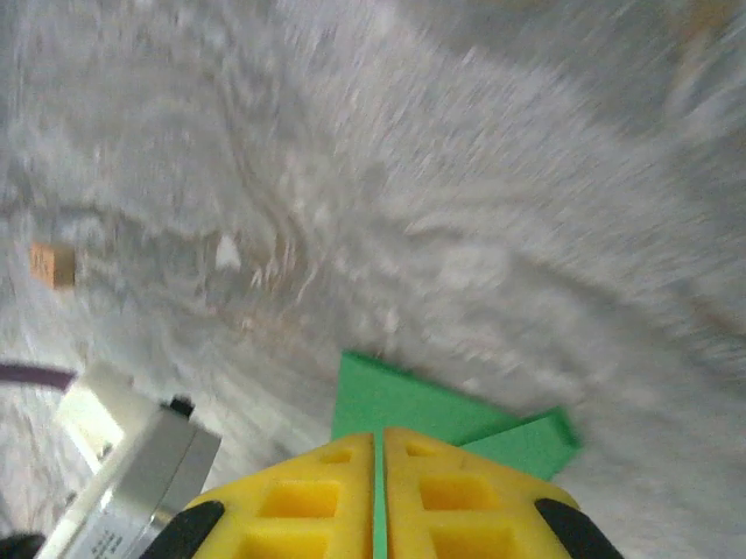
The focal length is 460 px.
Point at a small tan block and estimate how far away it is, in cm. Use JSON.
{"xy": [53, 261], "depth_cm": 35.5}
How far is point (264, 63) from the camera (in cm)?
20.3
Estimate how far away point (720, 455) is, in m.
0.10
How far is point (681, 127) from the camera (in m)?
0.11
